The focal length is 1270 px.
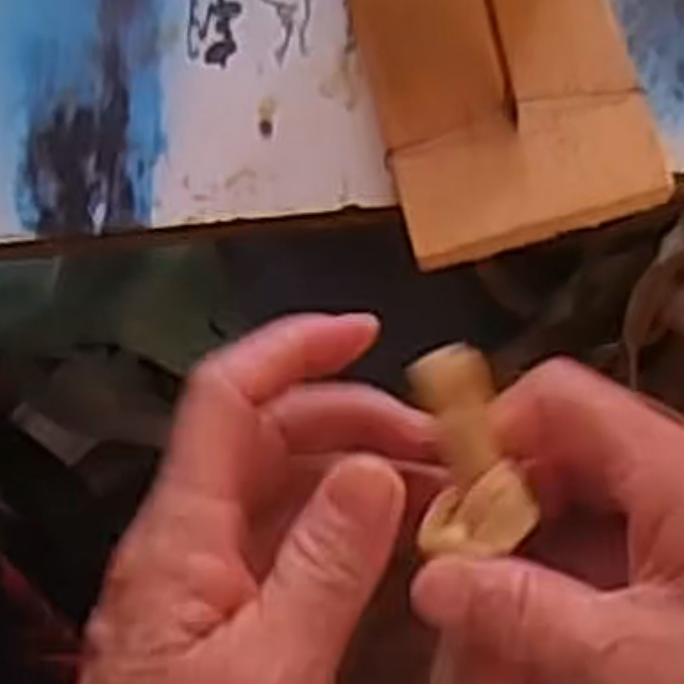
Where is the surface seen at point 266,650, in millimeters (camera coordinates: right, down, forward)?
(-15, 65, 274)

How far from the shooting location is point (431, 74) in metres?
0.357

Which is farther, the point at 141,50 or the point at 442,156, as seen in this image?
the point at 141,50

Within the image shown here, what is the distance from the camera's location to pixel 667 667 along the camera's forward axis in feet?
0.880

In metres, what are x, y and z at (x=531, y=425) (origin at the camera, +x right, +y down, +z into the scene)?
(0.045, 0.020, 0.298)

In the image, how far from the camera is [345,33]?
38.0 cm

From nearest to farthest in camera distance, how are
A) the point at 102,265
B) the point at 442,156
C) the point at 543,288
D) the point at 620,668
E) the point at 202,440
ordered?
the point at 620,668 → the point at 202,440 → the point at 442,156 → the point at 102,265 → the point at 543,288

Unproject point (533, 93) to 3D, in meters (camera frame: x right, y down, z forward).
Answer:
(0.053, -0.069, 0.349)

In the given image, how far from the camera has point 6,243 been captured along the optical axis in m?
0.375

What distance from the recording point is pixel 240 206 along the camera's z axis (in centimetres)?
36.7

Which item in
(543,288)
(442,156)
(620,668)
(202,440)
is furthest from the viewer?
(543,288)

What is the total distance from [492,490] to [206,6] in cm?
18.3

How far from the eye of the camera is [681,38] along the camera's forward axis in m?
0.362

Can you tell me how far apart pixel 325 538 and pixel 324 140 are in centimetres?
13.2

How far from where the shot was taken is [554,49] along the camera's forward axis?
1.157 ft

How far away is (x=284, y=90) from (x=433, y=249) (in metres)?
0.074

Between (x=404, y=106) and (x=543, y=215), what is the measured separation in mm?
53

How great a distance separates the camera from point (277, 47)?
1.254ft

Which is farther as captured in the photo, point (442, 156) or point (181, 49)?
point (181, 49)

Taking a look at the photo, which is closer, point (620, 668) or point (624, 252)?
point (620, 668)

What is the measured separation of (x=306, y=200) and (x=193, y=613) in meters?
0.132

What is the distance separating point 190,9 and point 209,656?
20.6cm

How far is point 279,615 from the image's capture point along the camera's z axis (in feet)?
0.912
